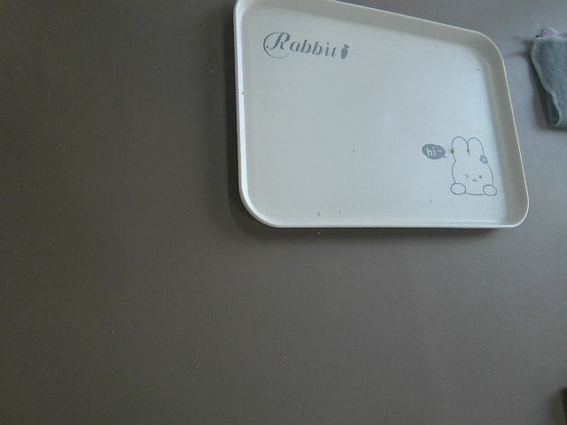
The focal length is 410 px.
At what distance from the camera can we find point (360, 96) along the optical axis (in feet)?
1.297

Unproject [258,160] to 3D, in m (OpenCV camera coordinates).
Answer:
(-0.022, -0.045, 0.345)

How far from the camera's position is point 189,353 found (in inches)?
11.64

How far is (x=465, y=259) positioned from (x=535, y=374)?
0.130 metres

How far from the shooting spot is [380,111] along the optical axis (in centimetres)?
40.0

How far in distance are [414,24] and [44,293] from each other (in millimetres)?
420

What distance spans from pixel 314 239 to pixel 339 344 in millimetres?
88

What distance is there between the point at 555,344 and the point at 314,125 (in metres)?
0.328

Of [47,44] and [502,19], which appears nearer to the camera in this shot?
[47,44]

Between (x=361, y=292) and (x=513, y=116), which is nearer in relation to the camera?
(x=361, y=292)

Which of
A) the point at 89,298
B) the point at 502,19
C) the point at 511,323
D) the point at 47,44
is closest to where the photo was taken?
the point at 89,298

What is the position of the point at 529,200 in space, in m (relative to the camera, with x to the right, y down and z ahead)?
(0.265, -0.016, 0.444)

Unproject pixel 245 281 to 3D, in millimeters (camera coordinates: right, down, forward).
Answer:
(-30, 52, 321)

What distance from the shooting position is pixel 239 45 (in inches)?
14.06

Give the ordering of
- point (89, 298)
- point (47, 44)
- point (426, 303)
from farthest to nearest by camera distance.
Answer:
point (426, 303)
point (47, 44)
point (89, 298)

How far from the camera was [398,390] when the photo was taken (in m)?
0.344

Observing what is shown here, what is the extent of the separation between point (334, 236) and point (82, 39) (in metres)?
0.255

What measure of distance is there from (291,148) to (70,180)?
0.572ft

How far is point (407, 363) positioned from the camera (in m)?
0.353

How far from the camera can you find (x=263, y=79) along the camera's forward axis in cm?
36.4

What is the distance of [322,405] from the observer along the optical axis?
12.60 inches

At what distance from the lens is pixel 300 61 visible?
1.250ft

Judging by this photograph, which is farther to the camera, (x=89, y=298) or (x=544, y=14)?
(x=544, y=14)
